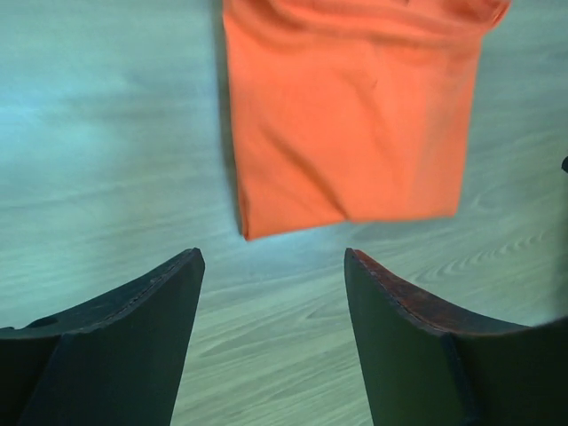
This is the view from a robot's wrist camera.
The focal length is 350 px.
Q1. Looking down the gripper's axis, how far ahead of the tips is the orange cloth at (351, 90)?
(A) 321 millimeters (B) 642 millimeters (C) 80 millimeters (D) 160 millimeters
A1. D

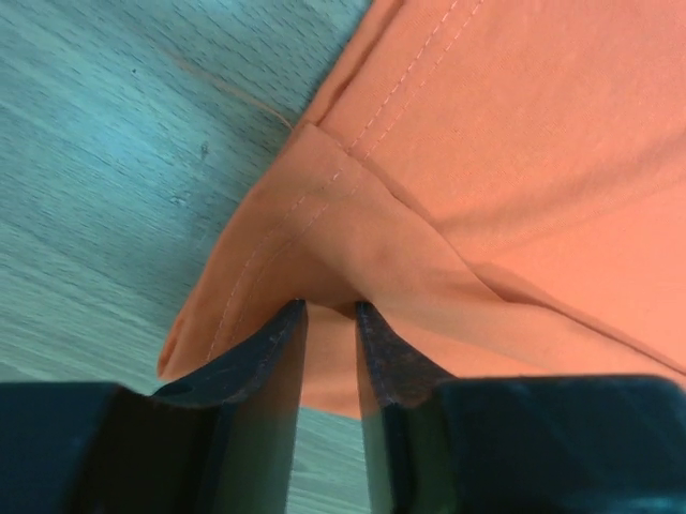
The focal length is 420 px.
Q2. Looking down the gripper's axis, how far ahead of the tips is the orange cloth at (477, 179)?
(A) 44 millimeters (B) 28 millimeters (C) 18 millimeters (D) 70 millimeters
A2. B

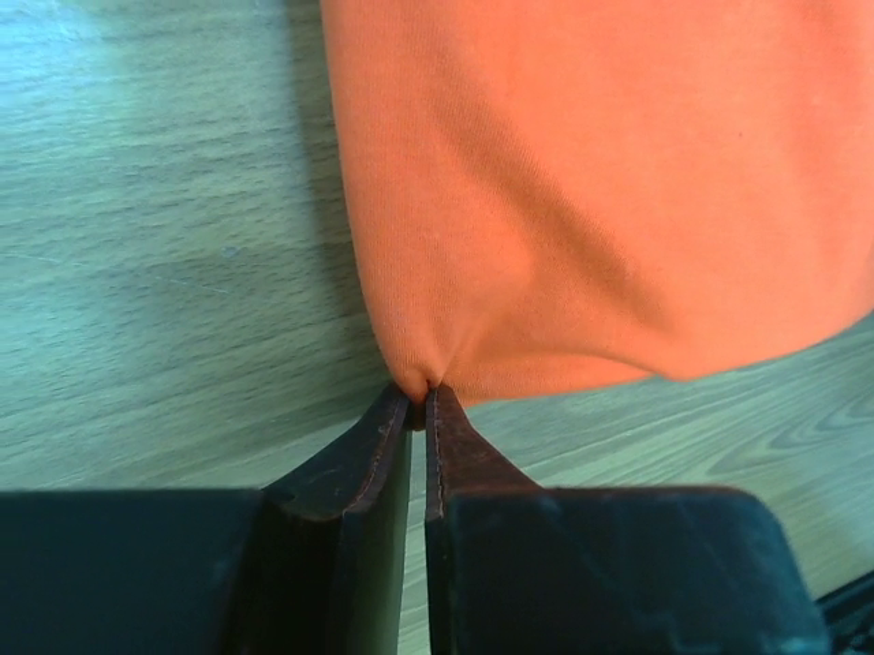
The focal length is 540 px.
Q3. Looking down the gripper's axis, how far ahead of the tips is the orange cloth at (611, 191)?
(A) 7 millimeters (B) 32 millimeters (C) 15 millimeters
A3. B

